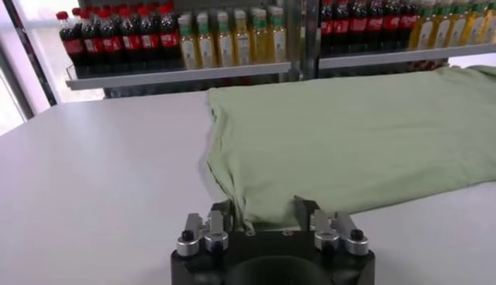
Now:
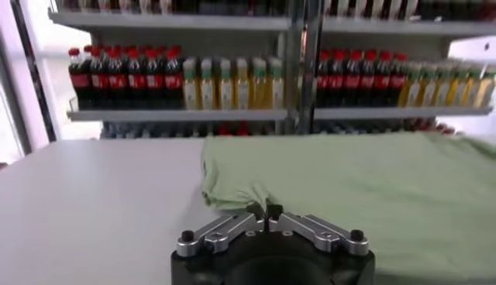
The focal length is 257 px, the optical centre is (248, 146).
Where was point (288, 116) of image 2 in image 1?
[292, 68]
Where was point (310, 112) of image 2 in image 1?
[314, 63]
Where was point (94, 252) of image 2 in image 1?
[111, 199]
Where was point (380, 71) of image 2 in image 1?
[390, 11]
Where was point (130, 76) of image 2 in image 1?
[124, 37]
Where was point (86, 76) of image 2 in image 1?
[79, 41]
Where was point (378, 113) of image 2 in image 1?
[387, 58]
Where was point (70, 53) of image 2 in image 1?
[59, 18]
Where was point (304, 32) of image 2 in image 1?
out of view
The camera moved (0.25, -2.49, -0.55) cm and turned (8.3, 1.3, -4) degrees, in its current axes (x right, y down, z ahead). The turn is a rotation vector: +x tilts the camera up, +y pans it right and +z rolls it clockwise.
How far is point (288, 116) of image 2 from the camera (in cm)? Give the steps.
Same point in image 1: (292, 68)
Lens distortion: small
With the camera's turn undone = (292, 68) rotated by (-8.3, -1.3, 4) degrees = (289, 110)
Shift in y = 110 - 116 = -6 px, too small to triangulate
Estimated depth: about 110.9 cm
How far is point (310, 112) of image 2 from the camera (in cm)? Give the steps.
Same point in image 1: (314, 63)
Lens distortion: small
With the camera's turn undone = (314, 63) rotated by (-8.3, -1.3, 4) degrees = (310, 107)
Shift in y = 107 - 112 = -5 px, too small to triangulate
Estimated depth: about 101.6 cm
